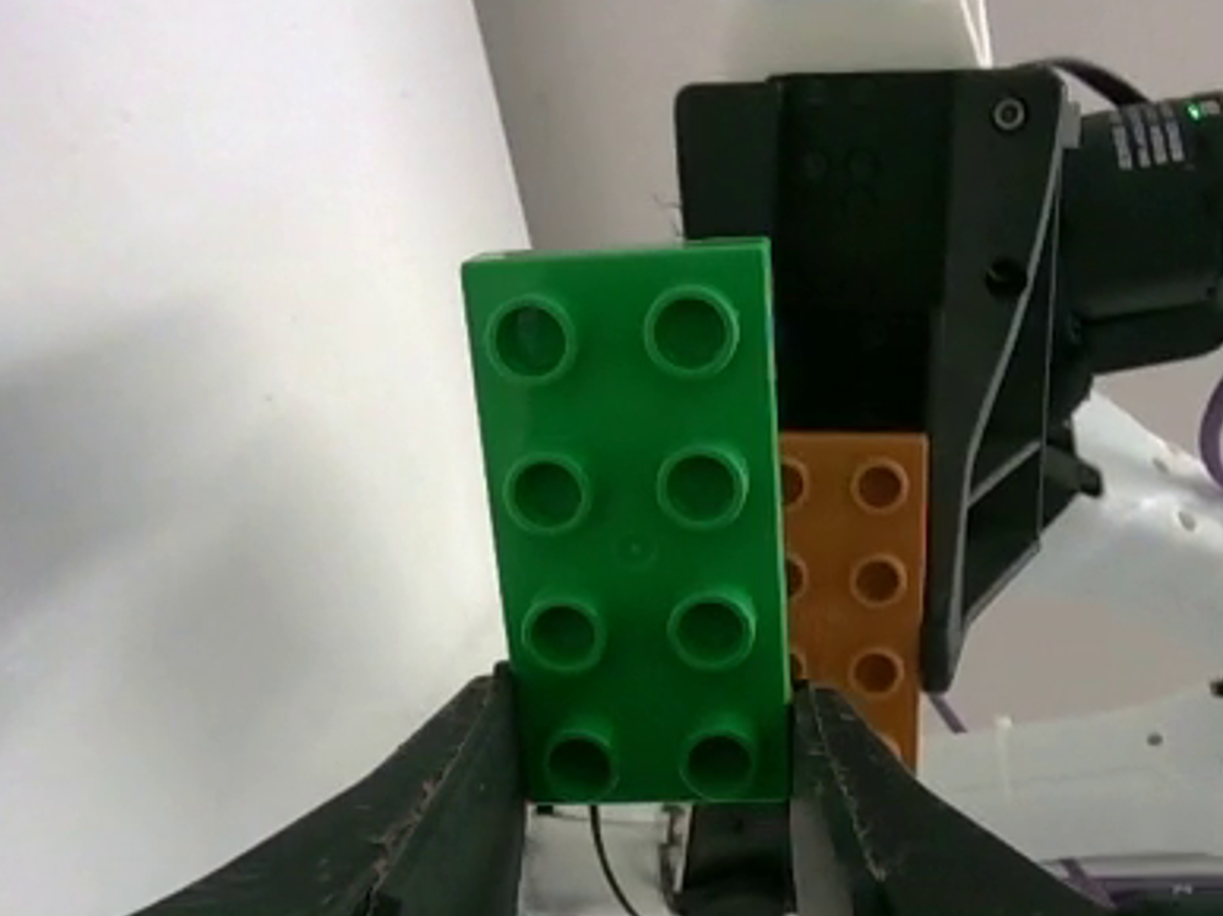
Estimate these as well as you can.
Taking its longest dimension, the green brick at pixel (627, 409) measures about 61 mm.
A gripper closing on the green brick at pixel (627, 409) needs an opening of about 31 mm.
From the look of it, the green brick at pixel (627, 409) is 130 mm from the camera.
